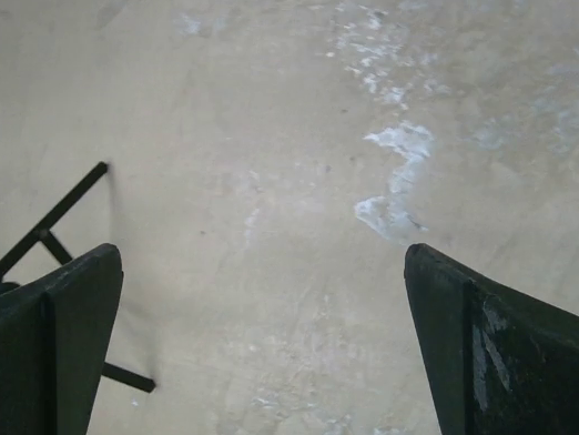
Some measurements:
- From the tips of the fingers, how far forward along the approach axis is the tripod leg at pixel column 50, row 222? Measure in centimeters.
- 10.7 cm
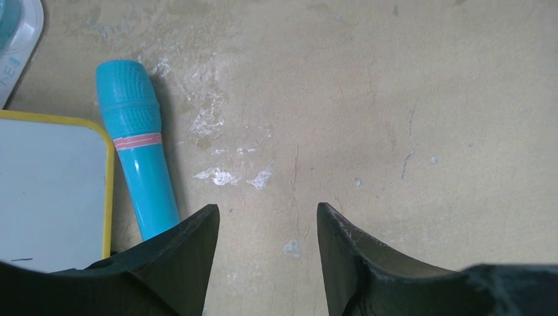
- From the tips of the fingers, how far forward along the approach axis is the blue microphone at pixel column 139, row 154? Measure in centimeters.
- 7.4 cm
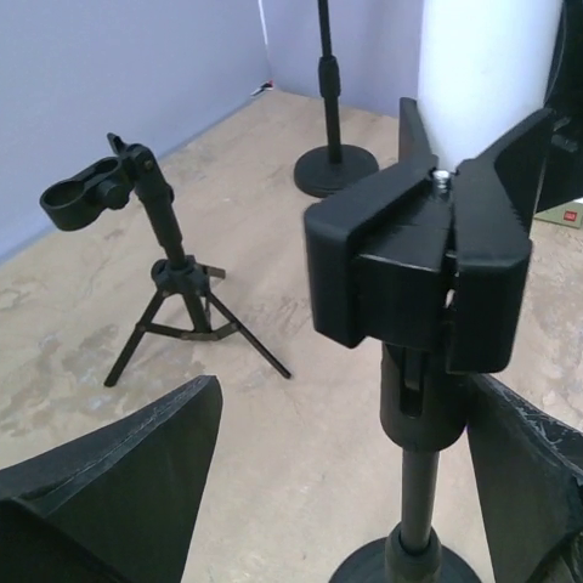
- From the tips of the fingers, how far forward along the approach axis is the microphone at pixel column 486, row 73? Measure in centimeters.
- 3.5 cm
